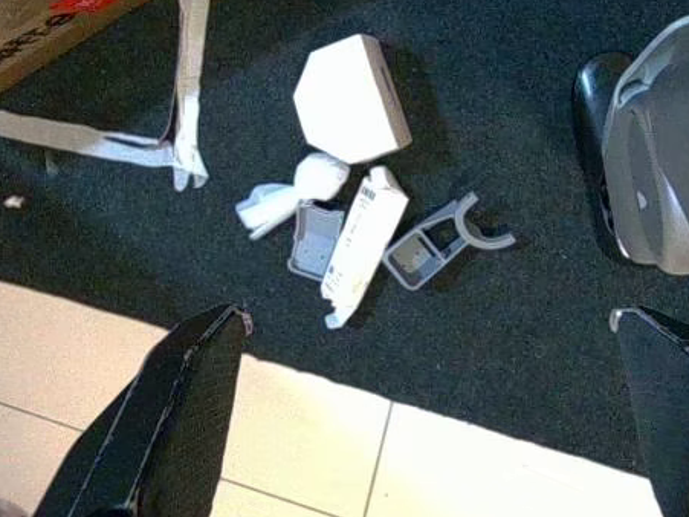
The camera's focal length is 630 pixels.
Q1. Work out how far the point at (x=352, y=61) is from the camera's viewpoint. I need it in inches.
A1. Measured from the camera, the point at (x=352, y=61) is 20.6in away.

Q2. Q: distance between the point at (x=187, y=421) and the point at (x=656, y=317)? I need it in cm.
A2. The point at (x=187, y=421) and the point at (x=656, y=317) are 7.3cm apart.

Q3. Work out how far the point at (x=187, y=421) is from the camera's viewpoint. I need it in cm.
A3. The point at (x=187, y=421) sits 8.3cm from the camera.

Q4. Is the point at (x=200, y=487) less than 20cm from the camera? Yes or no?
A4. yes

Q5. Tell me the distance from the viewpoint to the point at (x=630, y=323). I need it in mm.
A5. The point at (x=630, y=323) is at a depth of 105mm.

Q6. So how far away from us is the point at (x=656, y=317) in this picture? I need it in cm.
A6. In this image, the depth of the point at (x=656, y=317) is roughly 9.7cm.

